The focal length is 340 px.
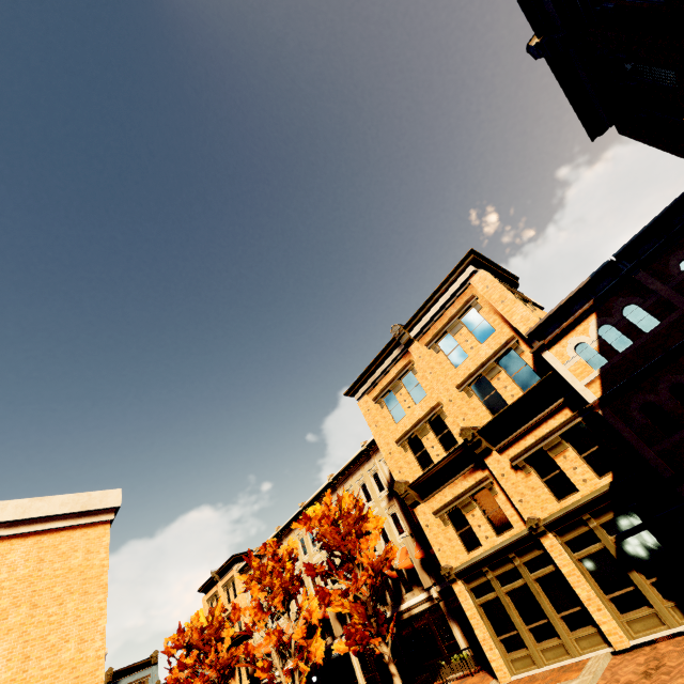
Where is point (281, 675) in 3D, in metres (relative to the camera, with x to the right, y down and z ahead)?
(-3.82, 21.15, 21.66)

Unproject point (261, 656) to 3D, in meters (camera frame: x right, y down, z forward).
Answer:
(-7.47, 29.13, 31.66)

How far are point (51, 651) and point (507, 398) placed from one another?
17427 mm

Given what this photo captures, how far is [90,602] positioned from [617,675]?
15.7 meters

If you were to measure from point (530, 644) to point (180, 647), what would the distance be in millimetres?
37608

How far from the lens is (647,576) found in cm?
1120

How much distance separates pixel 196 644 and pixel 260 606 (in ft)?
37.1

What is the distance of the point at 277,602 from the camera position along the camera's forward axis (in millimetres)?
22969

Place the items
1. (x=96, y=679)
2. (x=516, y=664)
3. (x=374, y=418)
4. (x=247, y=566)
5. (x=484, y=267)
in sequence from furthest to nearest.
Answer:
(x=247, y=566) → (x=374, y=418) → (x=484, y=267) → (x=516, y=664) → (x=96, y=679)

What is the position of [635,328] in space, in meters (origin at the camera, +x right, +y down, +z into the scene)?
(10.17, -0.46, 11.85)

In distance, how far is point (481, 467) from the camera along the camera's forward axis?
1586 centimetres

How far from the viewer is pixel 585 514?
12.5 m

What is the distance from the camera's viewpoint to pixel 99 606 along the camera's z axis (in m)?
10.2

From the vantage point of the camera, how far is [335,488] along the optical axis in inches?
1136

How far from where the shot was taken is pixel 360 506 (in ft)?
62.1

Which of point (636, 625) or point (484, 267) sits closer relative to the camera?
point (636, 625)

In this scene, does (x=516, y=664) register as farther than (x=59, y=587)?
Yes

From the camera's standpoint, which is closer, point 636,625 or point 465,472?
point 636,625

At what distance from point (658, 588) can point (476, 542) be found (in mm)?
6293

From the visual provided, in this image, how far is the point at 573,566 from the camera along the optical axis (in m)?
12.5

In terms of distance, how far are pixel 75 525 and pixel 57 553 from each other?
0.84m

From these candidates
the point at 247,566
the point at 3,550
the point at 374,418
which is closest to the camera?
the point at 3,550

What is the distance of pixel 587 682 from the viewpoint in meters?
10.2
